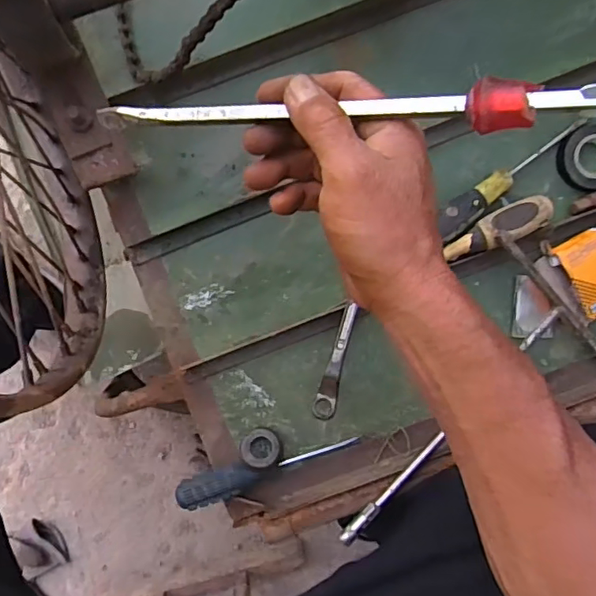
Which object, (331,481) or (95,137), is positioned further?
(331,481)

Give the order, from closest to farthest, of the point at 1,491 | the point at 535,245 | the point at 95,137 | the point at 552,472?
the point at 552,472 → the point at 95,137 → the point at 535,245 → the point at 1,491

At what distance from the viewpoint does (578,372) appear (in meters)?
0.538

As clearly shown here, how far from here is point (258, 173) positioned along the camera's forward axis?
1.031ft

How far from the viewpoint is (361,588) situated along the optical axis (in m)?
0.429

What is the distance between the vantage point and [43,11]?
352mm

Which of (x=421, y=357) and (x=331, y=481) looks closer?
(x=421, y=357)

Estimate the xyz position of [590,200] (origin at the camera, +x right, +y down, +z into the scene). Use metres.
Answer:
(0.269, -0.089, 0.511)

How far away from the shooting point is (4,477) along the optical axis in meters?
0.811

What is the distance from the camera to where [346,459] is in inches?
21.05

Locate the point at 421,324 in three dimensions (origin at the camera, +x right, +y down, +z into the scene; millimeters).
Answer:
(62, 14, 280)

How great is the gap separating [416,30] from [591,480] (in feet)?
1.386

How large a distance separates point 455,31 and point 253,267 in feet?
0.958

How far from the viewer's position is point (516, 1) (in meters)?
0.515

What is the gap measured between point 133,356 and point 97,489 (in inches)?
11.68

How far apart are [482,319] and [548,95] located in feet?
0.355

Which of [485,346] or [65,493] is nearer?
[485,346]

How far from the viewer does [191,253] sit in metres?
0.515

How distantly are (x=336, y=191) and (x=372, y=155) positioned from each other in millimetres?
25

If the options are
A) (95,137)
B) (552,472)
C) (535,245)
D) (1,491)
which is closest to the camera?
(552,472)

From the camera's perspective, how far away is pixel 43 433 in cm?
81.9

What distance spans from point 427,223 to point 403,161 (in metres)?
0.033

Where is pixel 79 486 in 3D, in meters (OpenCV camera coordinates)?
(-0.325, 0.281, 0.813)
